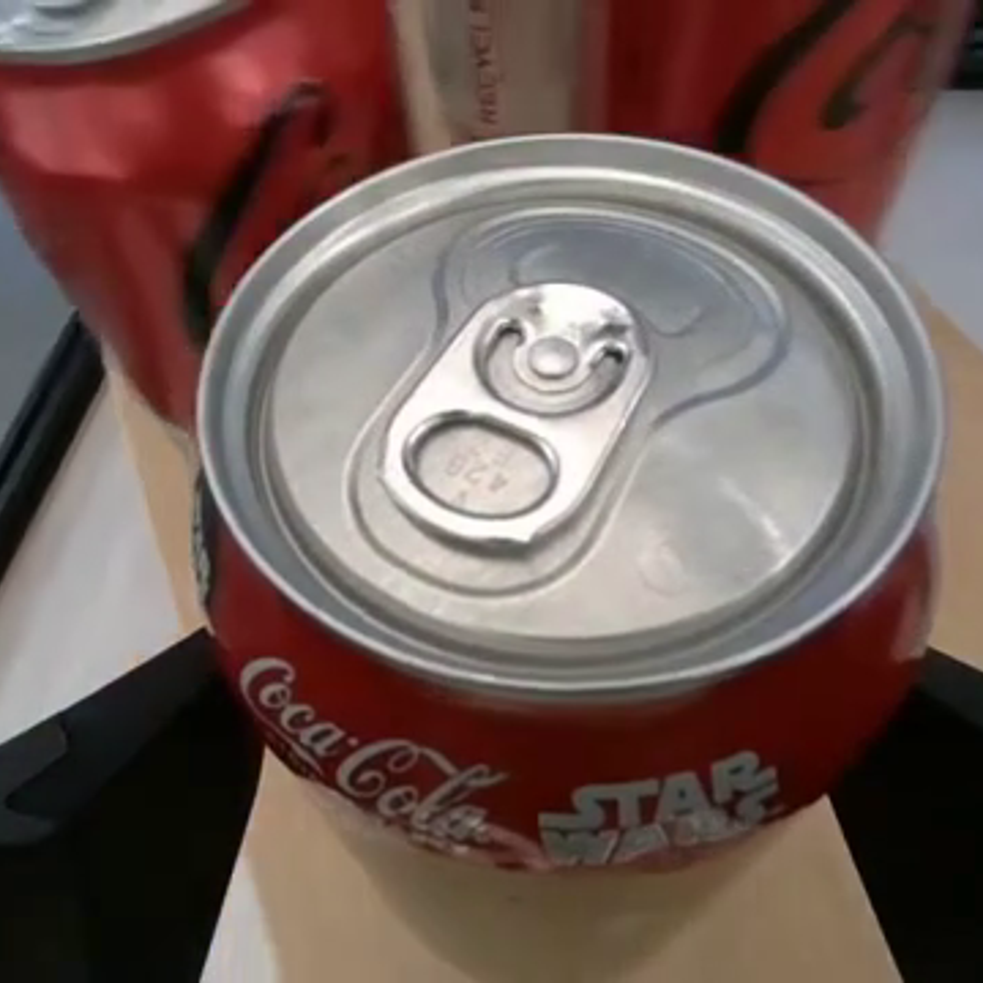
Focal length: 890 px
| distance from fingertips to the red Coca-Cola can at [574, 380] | 2 in |
